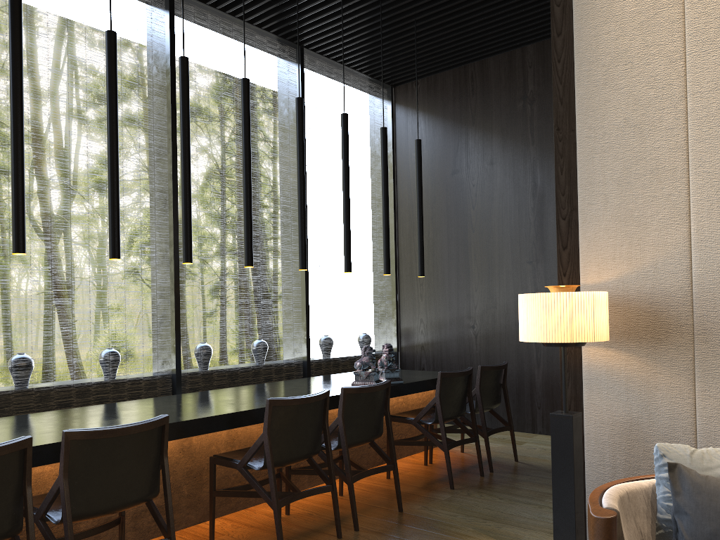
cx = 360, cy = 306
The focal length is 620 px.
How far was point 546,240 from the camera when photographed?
6.19 metres

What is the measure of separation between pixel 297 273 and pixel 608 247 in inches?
151

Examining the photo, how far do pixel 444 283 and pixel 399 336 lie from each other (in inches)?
34.6

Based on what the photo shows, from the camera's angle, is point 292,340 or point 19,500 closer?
point 19,500

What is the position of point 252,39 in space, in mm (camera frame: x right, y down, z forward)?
(-1039, -2589, 6031)

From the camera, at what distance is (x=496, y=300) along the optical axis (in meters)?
6.55

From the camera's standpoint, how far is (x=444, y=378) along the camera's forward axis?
447 centimetres

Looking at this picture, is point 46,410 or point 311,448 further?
point 46,410

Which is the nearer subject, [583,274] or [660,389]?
[660,389]

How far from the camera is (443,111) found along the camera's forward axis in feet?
22.8

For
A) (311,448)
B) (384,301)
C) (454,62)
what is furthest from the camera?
(384,301)

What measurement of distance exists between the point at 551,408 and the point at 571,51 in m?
3.99

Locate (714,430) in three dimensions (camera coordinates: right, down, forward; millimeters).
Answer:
(1474, 514, 2586)

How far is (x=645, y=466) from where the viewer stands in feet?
9.07

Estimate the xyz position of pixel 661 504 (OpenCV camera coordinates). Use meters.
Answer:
(1.09, 0.71, 2.25)

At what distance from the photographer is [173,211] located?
506 centimetres

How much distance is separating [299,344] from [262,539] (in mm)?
2880

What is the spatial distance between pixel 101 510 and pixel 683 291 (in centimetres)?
261

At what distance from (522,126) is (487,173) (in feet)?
1.88

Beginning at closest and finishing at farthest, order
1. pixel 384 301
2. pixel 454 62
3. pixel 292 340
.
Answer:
pixel 292 340, pixel 454 62, pixel 384 301

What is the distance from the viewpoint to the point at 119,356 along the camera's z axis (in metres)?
4.79

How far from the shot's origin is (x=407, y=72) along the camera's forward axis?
7.01 meters

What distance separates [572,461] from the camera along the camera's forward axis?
2656mm
